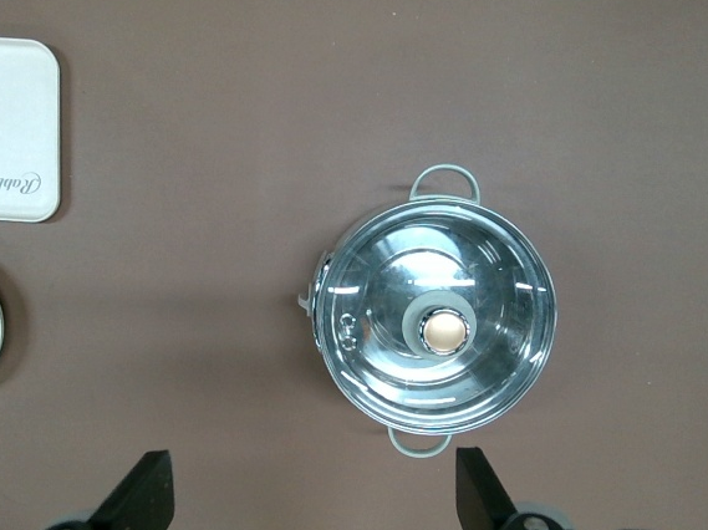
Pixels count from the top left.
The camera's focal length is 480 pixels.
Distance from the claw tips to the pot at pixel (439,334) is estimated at 282 millimeters.
